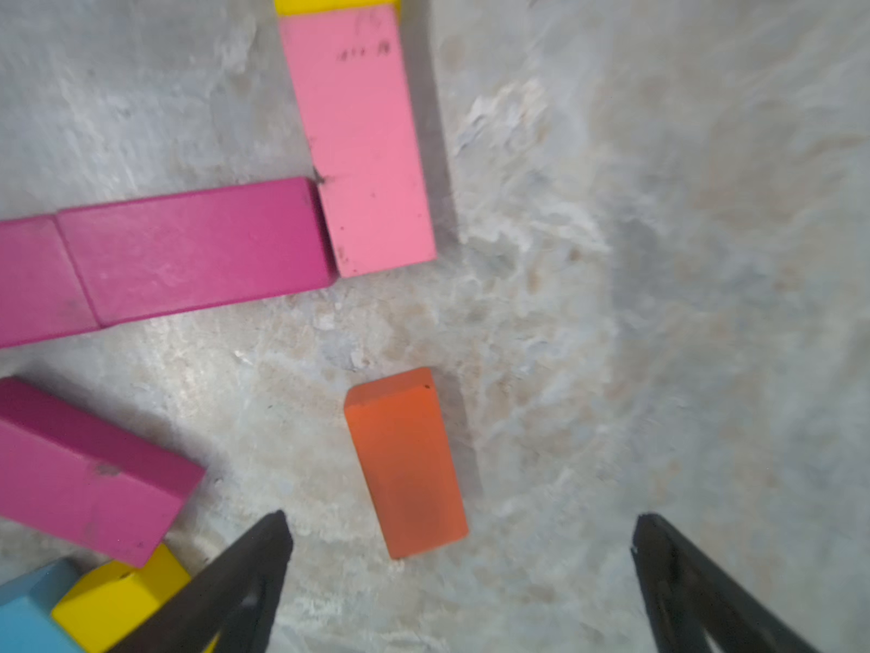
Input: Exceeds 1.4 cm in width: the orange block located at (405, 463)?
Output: Yes.
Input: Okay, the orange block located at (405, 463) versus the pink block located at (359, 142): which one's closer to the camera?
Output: The pink block.
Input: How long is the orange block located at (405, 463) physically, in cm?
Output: About 6.2 cm.
